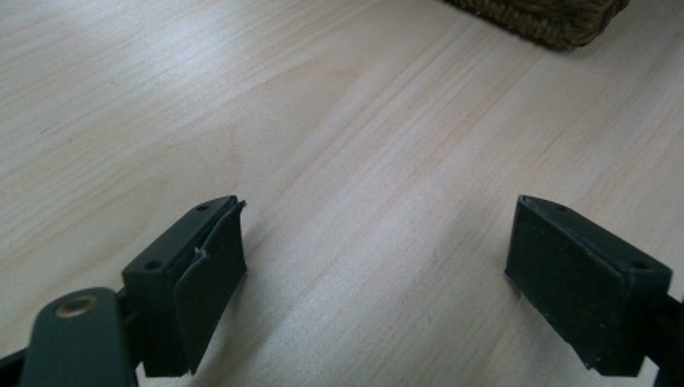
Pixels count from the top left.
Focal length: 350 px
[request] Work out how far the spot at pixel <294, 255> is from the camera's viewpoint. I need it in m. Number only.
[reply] 0.138
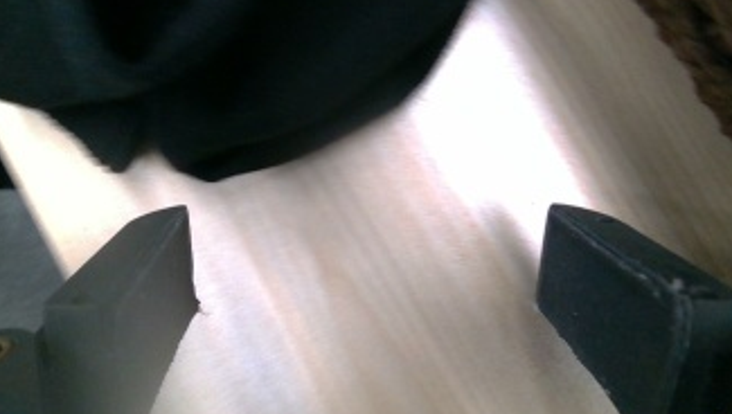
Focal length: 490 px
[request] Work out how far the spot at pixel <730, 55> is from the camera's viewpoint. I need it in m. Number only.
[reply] 0.105
